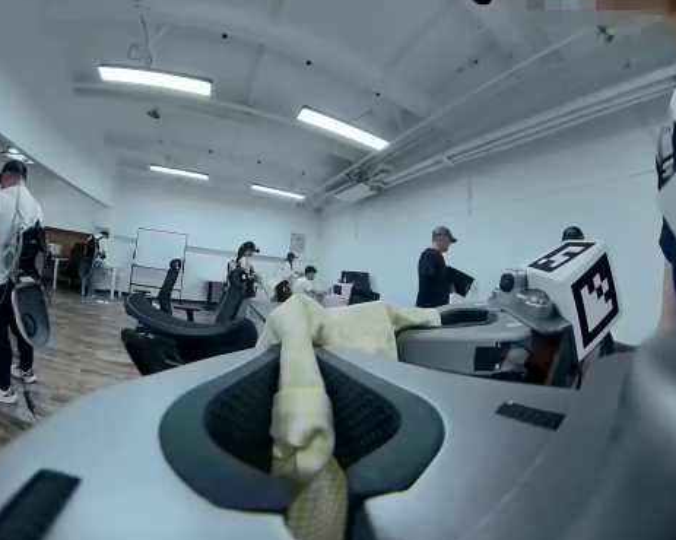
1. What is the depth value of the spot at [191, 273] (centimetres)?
It's about 493 cm away.
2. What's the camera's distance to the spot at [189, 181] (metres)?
The camera is 4.68 m from the spot at [189, 181].
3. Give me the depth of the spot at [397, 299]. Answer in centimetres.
About 436 cm.
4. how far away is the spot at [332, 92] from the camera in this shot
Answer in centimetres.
It's 276 cm away.
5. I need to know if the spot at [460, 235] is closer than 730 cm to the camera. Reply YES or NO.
YES
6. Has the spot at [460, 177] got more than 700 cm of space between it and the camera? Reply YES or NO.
NO
